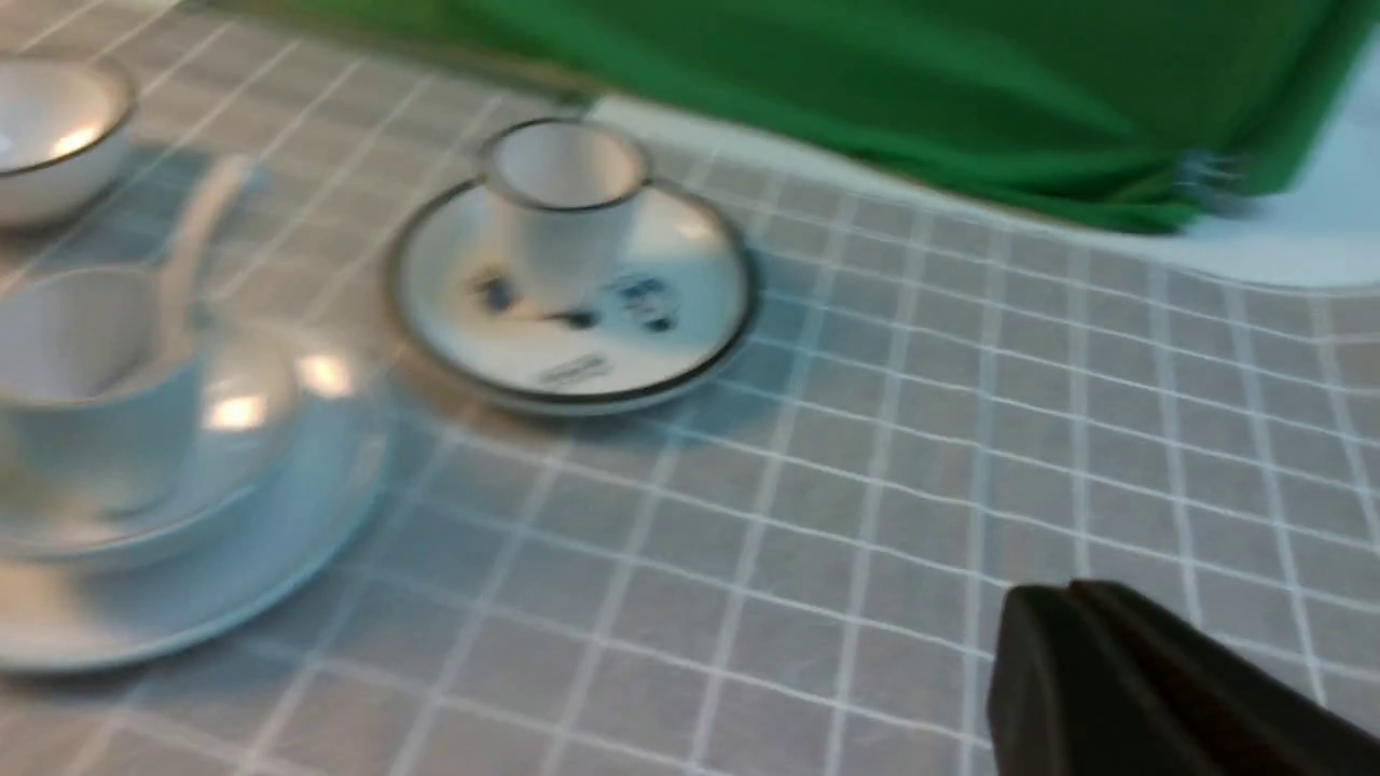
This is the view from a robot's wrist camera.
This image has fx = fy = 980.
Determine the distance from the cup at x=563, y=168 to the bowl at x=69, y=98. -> Roughly 263 mm.
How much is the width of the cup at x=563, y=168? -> Roughly 70 mm.
